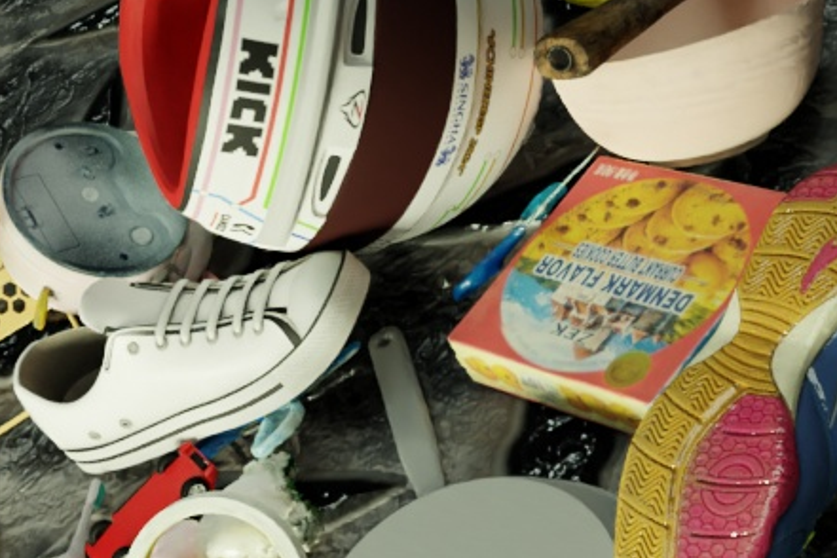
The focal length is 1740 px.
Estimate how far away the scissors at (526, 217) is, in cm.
95.8
